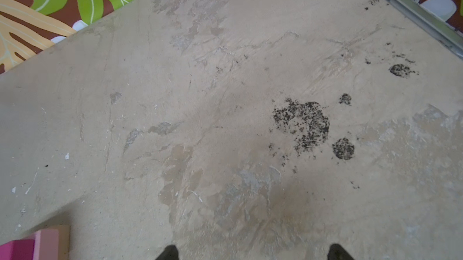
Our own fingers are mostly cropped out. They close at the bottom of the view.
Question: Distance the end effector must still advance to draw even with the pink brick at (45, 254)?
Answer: 5.1 centimeters

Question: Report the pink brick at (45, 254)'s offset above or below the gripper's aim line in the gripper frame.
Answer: 6.7 centimeters down

